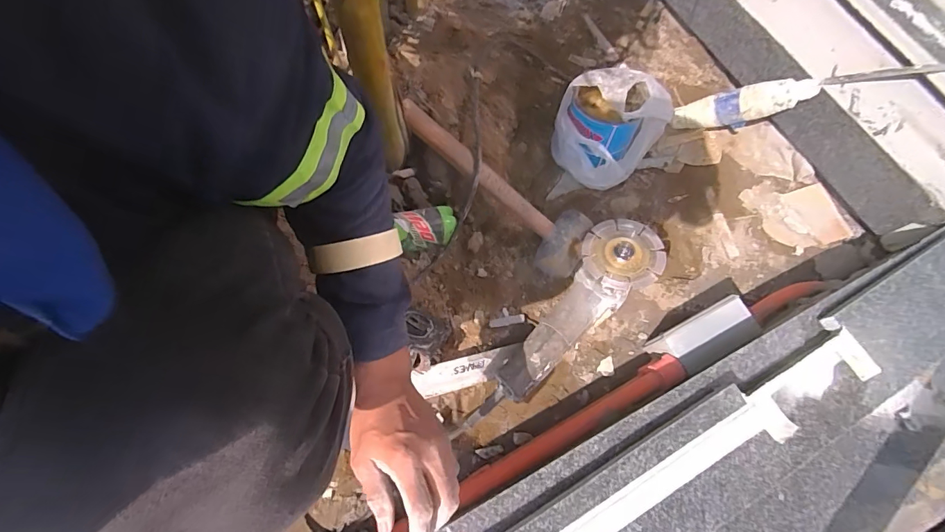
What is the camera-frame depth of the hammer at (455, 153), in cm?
63.3
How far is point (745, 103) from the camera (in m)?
0.637
